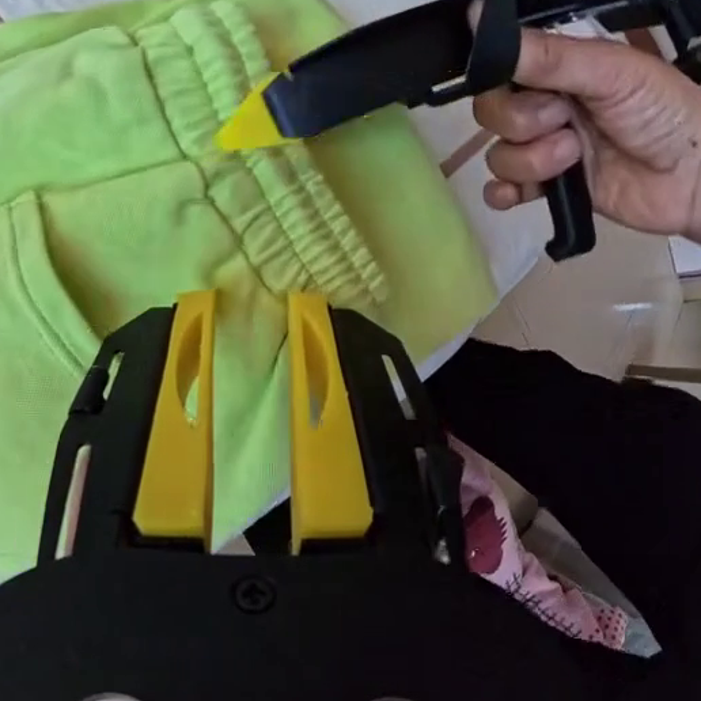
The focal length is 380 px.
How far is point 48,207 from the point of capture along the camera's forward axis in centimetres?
12.1

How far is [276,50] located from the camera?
6.92 inches

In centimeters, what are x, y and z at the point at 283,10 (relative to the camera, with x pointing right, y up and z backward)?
(-2.7, 20.9, -17.6)

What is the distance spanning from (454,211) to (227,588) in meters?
0.247

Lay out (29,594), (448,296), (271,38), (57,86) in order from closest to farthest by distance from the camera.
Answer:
1. (29,594)
2. (57,86)
3. (271,38)
4. (448,296)

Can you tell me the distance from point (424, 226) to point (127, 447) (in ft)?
0.702

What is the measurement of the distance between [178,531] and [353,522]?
32 millimetres

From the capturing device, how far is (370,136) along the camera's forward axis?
209mm

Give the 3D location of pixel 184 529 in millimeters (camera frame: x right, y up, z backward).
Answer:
(-28, -33, -61)

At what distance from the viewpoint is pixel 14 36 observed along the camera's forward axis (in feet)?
0.347

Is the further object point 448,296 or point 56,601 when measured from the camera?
point 448,296

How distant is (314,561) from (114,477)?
41mm

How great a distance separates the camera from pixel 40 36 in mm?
115

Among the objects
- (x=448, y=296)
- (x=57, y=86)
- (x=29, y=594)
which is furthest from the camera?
(x=448, y=296)

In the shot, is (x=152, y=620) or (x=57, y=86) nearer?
(x=152, y=620)

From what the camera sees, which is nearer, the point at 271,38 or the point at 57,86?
the point at 57,86

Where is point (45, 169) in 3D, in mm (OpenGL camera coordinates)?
(-132, 80, -119)

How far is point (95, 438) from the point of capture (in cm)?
6.8

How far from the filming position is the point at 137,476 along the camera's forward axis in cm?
6.6

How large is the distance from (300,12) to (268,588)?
0.911 feet

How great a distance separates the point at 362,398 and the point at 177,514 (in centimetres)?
4.9

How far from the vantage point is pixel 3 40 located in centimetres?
10.3

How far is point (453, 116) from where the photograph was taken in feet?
0.925
